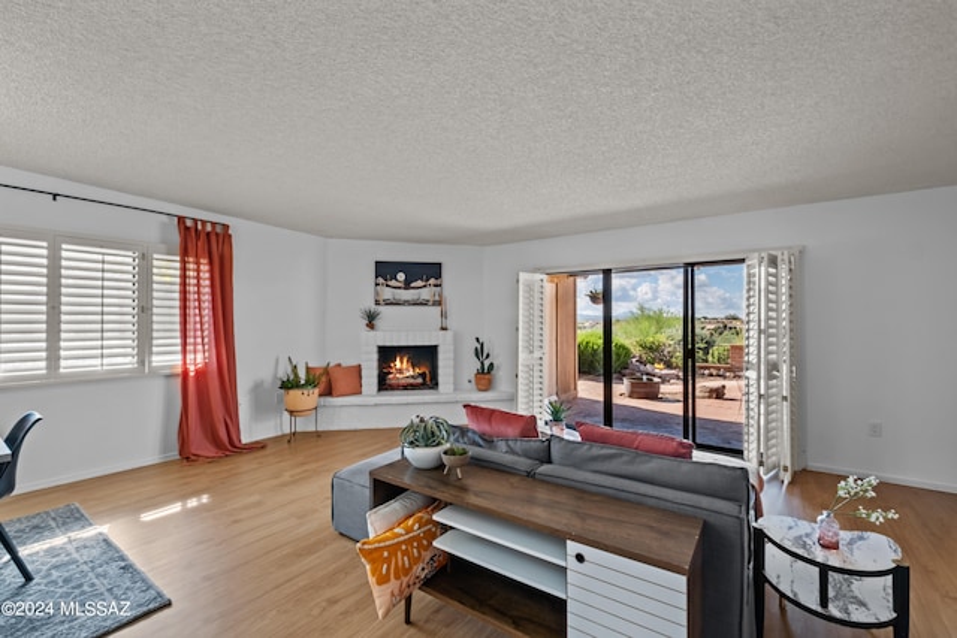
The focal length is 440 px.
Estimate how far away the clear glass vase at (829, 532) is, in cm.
182.1
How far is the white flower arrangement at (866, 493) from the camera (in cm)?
182.6
